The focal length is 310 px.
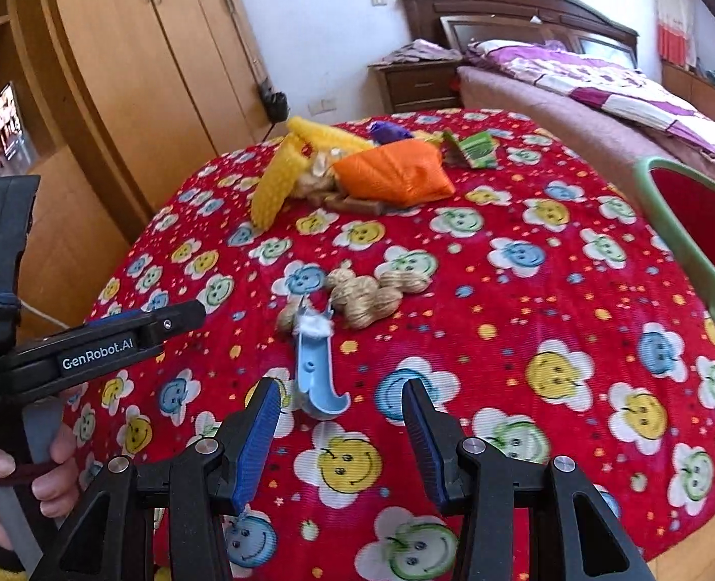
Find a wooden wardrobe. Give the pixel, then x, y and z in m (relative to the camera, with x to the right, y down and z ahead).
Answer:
(123, 85), at (-0.460, -0.423, 0.392)

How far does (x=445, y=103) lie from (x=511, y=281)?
1.71 metres

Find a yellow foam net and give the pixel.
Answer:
(275, 186)

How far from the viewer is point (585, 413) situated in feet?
0.35

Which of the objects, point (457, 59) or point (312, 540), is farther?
point (457, 59)

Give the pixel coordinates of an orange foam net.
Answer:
(391, 176)

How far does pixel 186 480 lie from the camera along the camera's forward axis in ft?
0.18

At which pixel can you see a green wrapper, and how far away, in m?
(475, 148), 0.285 m

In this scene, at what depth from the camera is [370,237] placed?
8.90 inches

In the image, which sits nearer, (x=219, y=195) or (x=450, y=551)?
(x=450, y=551)

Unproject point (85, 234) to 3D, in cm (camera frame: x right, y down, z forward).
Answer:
(-47.3, -10.6, 38.7)

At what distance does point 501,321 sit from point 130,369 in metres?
0.26

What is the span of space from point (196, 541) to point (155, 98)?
2.628 ft

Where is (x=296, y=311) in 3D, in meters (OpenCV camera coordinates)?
(-0.035, 0.012, 0.176)

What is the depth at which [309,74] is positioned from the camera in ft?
5.19

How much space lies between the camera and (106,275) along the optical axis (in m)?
0.44

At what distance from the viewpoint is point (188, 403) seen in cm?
15.6

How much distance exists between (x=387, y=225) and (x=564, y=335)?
14.4 cm

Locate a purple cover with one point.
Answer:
(604, 90)

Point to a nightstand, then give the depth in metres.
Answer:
(417, 85), 1.399 metres

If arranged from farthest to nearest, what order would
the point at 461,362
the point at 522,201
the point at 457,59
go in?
the point at 457,59, the point at 522,201, the point at 461,362

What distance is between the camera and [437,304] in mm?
170

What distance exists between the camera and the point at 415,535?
3.54 inches
